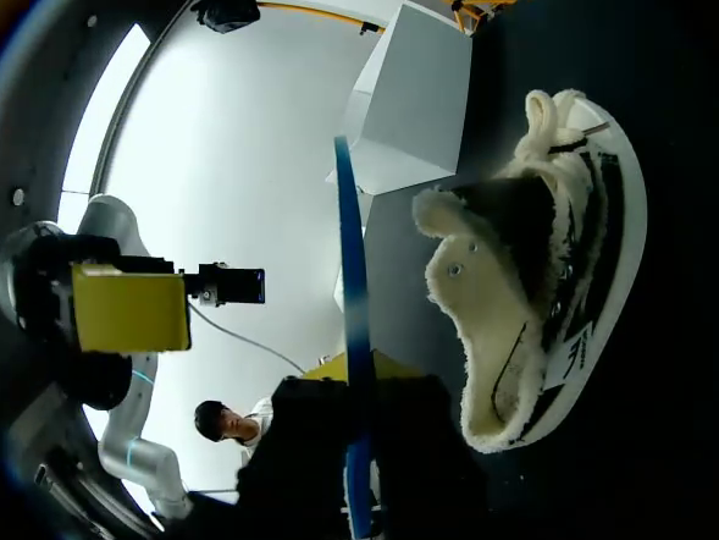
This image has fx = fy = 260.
the shoe at pixel column 532, row 264 further than 40 mm from cam
True or false? true
Determine whether the surface at column 487, row 444 or the white box at pixel column 410, row 106 is closer to the camera. surface at column 487, row 444
How far from the camera would you say the surface at column 217, row 191 is? I need it in mm. 1219
Estimate the camera's range to the surface at column 388, row 209. I need it in mm. 545
